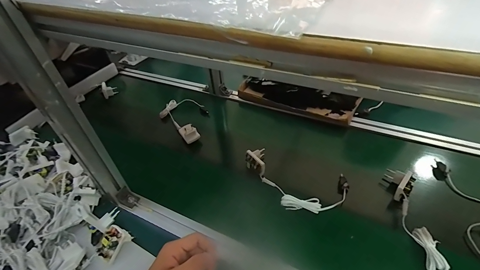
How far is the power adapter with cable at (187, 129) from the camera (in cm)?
75.2
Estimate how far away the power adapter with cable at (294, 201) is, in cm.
55.4
